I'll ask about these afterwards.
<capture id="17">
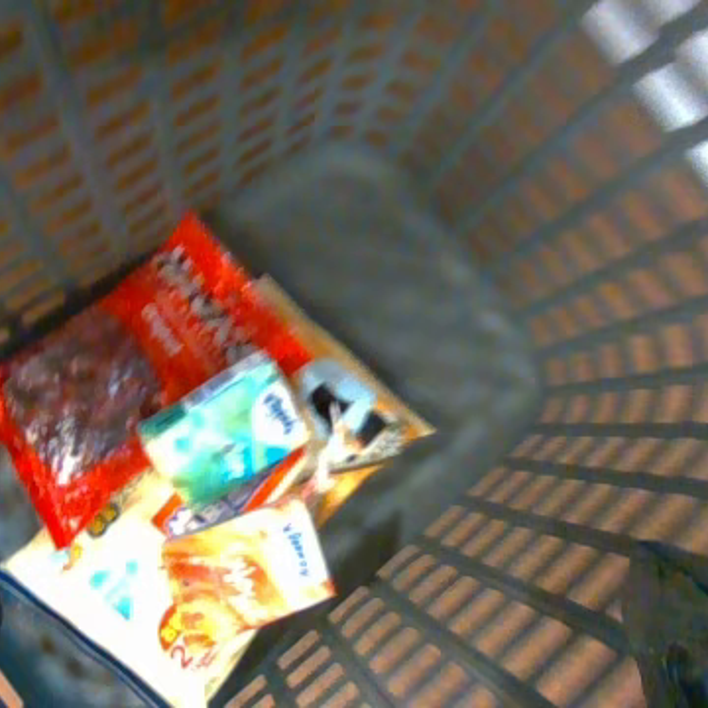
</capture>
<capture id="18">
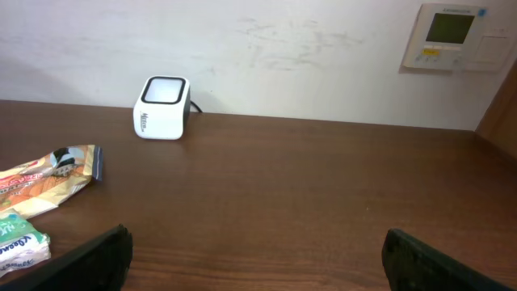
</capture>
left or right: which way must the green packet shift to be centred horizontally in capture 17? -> right
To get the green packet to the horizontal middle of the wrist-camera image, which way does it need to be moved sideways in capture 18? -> right
